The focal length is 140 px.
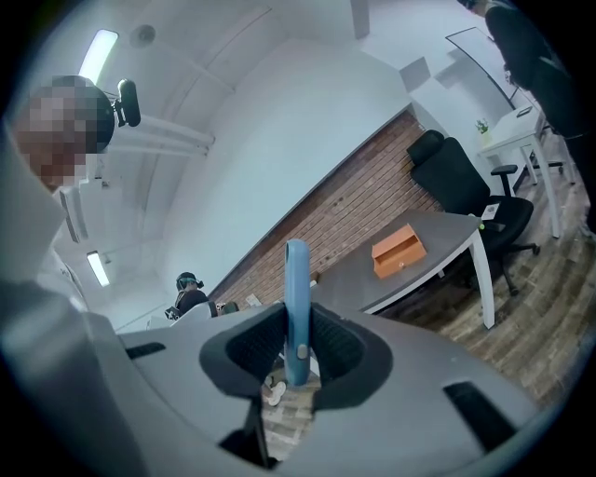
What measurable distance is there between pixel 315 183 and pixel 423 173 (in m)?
0.875

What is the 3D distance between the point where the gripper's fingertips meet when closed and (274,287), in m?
1.680

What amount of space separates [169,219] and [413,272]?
3.293 metres

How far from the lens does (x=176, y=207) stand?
74.39 inches

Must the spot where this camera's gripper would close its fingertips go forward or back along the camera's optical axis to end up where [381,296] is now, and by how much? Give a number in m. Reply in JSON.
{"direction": "forward", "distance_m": 0.380}

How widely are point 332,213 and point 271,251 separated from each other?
78.7cm

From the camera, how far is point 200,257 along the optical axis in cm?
186.7

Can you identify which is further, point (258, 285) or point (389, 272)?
point (258, 285)

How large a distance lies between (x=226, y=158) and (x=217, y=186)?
1.127 ft

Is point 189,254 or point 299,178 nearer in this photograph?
point 299,178

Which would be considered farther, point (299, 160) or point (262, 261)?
point (262, 261)

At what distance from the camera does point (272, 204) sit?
129.3 cm

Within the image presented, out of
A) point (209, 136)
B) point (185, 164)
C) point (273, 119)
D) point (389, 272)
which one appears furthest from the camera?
point (185, 164)

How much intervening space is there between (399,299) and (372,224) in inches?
33.40

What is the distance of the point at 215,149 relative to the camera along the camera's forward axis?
139.7 cm

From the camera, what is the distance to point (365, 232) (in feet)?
3.899

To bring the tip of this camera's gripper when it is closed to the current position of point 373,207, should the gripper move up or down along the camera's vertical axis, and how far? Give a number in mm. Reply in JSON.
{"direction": "up", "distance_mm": 307}

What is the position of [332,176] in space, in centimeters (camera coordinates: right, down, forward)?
(31.7, -54.0, 118.8)

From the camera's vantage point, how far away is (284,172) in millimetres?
1191

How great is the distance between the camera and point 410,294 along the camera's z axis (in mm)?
1127

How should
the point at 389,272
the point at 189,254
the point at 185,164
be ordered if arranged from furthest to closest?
the point at 189,254 > the point at 185,164 > the point at 389,272

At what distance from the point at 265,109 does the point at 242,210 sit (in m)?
1.081

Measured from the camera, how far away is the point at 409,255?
19.31 inches

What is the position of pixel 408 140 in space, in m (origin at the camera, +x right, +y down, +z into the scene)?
(0.962, -0.838, 0.888)

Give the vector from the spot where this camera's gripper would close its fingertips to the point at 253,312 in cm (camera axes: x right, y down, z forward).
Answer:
(-2.3, -0.2, -2.1)

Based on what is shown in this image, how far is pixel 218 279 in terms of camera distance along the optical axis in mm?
1823

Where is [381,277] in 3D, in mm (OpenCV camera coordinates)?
(389, 189, 583)
